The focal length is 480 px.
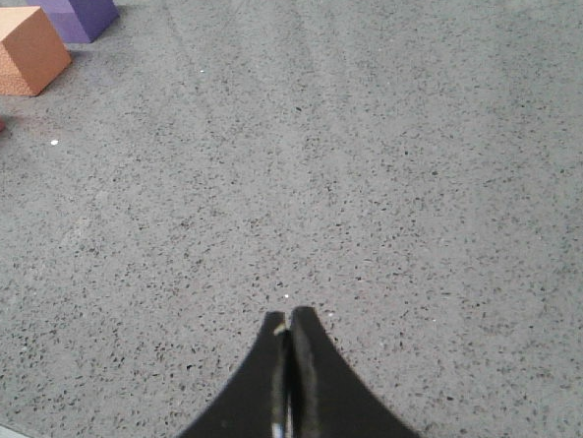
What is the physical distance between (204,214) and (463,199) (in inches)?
6.63

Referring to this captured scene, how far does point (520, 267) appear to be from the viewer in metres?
0.262

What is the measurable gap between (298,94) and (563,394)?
28.0 centimetres

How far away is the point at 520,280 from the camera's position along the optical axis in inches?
10.13

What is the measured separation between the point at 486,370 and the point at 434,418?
3.4 centimetres

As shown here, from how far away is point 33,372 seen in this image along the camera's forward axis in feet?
0.900

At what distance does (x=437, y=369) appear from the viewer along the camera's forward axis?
0.235 m

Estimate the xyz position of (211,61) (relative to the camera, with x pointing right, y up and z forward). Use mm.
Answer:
(-76, 150, 461)

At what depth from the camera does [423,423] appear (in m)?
0.221

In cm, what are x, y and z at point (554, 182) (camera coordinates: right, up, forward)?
(15.8, 2.2, 29.4)

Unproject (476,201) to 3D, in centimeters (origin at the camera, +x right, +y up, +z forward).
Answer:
(11.2, 1.1, 29.6)

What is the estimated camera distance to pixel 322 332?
0.101 m

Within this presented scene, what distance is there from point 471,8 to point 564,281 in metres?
0.288

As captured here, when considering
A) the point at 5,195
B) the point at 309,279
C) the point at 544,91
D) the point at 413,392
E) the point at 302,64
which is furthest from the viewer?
the point at 302,64

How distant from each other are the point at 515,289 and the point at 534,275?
0.014m

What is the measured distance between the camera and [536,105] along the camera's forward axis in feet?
1.116

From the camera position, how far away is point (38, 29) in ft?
1.520

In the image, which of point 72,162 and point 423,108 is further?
point 72,162

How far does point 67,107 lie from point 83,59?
0.283 ft

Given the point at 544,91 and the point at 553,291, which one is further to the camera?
the point at 544,91

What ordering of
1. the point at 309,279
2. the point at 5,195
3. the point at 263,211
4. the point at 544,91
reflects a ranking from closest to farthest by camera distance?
the point at 309,279 → the point at 263,211 → the point at 544,91 → the point at 5,195

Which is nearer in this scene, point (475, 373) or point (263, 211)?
point (475, 373)

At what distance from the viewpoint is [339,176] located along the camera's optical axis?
330 mm
